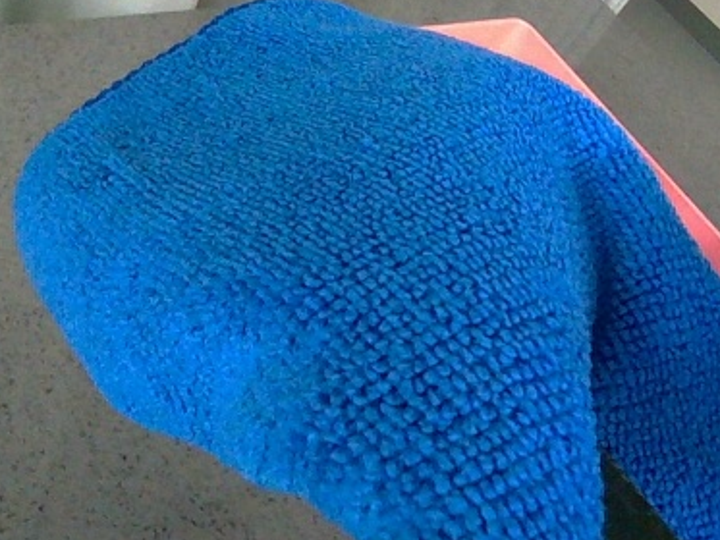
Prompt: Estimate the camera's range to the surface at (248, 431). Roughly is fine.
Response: 77 mm

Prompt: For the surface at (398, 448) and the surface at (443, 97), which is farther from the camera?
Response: the surface at (443, 97)

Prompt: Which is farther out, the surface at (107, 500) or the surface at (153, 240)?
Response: the surface at (107, 500)

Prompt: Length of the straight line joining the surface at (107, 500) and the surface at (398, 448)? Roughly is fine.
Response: 330 mm

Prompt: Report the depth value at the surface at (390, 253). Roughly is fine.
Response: 83 mm

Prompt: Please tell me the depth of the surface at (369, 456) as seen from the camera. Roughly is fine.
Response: 67 mm

